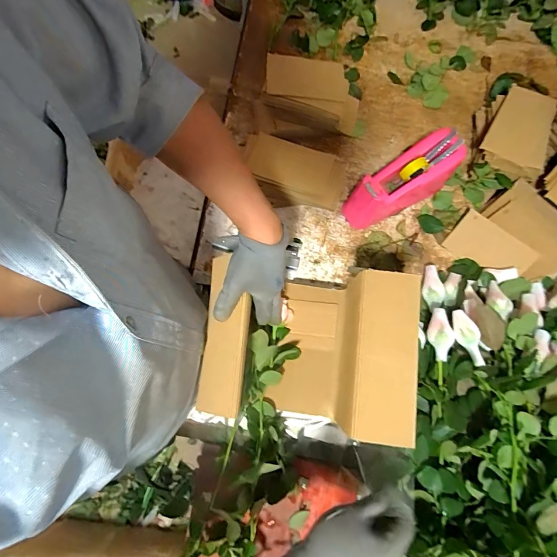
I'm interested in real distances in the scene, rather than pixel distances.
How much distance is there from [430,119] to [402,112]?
55mm

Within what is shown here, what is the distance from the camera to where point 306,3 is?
27.63 inches

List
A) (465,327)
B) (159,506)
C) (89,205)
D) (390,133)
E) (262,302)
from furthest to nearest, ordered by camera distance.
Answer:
(159,506) → (390,133) → (465,327) → (262,302) → (89,205)

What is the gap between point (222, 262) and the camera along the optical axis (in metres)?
0.513

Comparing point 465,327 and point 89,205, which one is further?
point 465,327

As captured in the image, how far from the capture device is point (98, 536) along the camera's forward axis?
3.961ft

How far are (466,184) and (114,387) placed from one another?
66.6cm

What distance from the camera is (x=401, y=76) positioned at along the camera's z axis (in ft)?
2.355

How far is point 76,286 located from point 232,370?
278 mm

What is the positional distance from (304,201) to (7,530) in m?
0.543

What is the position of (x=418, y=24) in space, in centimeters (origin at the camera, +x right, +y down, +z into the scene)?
(28.9, -52.7, 73.8)

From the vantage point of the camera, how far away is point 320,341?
591 millimetres

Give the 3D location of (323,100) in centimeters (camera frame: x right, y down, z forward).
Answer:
(7.4, -29.3, 58.5)

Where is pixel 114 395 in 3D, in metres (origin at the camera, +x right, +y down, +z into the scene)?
(-0.132, 0.094, 0.286)

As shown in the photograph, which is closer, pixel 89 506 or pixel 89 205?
pixel 89 205

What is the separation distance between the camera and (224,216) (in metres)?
0.650

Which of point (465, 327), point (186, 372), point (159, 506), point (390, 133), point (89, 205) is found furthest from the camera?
point (159, 506)

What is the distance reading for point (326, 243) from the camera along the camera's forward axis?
0.658 meters

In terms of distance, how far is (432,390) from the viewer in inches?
20.23

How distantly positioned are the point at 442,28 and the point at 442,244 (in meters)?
0.451

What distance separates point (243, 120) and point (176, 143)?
367 millimetres

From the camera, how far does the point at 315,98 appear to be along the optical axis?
58.3 centimetres

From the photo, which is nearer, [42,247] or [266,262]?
[42,247]
